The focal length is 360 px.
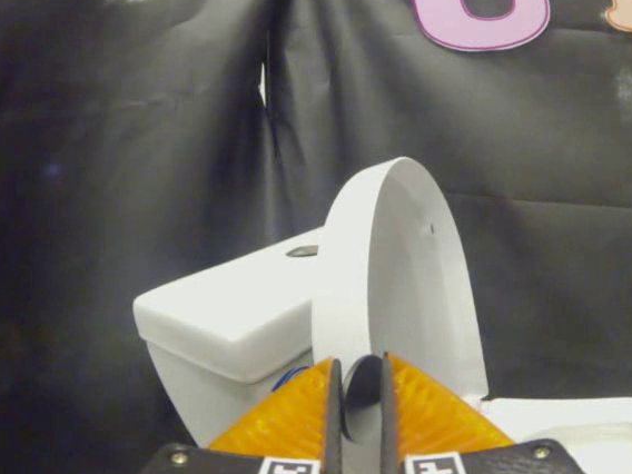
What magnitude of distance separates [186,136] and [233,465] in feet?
1.795

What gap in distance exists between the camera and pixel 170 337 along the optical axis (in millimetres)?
210

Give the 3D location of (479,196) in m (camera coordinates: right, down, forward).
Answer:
(0.315, -0.090, 0.654)

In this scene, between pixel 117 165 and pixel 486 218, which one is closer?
pixel 117 165

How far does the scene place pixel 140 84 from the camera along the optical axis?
0.466 meters

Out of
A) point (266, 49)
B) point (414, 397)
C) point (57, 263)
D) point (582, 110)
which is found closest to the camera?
point (414, 397)

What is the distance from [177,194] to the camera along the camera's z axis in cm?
52.6

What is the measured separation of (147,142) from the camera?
0.492 metres

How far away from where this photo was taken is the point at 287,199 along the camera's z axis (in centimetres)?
67.8

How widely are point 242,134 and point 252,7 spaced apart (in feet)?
0.952

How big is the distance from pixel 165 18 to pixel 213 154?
0.942 feet

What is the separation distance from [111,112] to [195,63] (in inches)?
6.46

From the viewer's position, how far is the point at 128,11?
1.390 ft

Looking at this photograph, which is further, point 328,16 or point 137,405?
point 328,16

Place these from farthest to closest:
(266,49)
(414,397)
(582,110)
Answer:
(266,49), (582,110), (414,397)

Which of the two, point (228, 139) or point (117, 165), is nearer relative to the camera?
point (117, 165)

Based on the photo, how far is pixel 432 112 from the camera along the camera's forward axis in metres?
0.668

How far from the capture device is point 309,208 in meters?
0.688

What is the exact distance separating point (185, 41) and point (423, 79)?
0.470 meters

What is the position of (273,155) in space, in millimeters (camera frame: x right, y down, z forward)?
(-83, -174, 666)

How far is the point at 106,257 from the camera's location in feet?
1.551

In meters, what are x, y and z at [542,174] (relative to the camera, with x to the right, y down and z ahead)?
(0.415, -0.132, 0.571)

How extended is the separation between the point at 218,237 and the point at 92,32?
0.448 m
